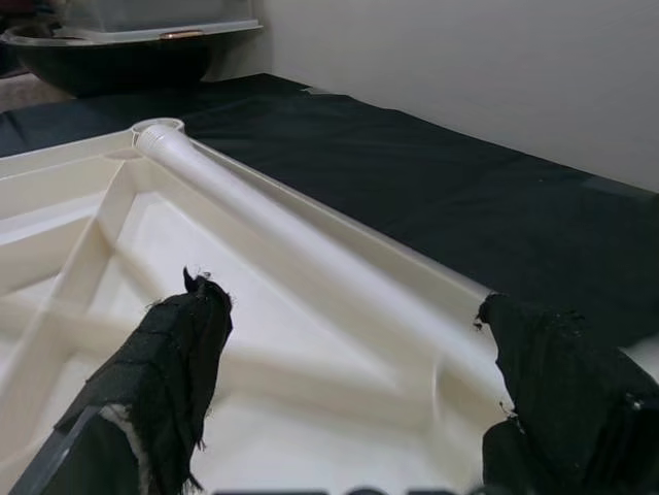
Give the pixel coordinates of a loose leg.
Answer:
(308, 248)

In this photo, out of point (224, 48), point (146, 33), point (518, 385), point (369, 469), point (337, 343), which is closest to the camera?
point (518, 385)

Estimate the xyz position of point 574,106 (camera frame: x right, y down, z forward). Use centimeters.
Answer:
(26.7, -16.2, 47.8)

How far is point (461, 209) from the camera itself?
1.266 feet

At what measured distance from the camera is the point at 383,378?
0.706ft

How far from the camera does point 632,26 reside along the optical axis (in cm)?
41.6

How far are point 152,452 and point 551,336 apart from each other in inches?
2.76

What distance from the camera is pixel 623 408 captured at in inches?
2.41

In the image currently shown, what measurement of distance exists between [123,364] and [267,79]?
2.670 ft

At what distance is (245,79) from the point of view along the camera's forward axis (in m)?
0.801

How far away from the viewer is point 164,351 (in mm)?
70

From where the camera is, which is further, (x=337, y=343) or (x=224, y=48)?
(x=224, y=48)

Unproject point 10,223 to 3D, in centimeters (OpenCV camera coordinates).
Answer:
(-26.5, -2.2, 33.9)

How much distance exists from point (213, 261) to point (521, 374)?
241 millimetres

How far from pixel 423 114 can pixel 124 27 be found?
478mm

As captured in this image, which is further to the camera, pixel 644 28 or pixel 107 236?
pixel 644 28

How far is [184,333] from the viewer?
3.04 inches

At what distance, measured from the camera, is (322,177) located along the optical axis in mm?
437
